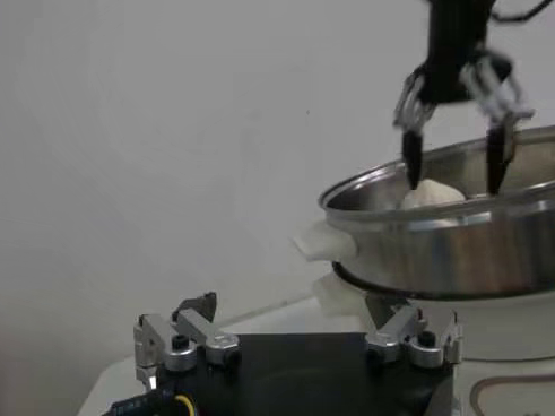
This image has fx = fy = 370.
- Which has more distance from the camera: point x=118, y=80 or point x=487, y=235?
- Point x=118, y=80, it's more distant.
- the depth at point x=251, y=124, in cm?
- The depth is 63.2cm.
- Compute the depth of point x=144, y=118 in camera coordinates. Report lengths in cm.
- Somewhere near 60.6cm.
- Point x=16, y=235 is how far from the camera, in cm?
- About 60.8cm from the camera.
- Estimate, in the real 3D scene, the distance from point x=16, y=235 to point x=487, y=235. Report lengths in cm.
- My estimate is 68.1cm.
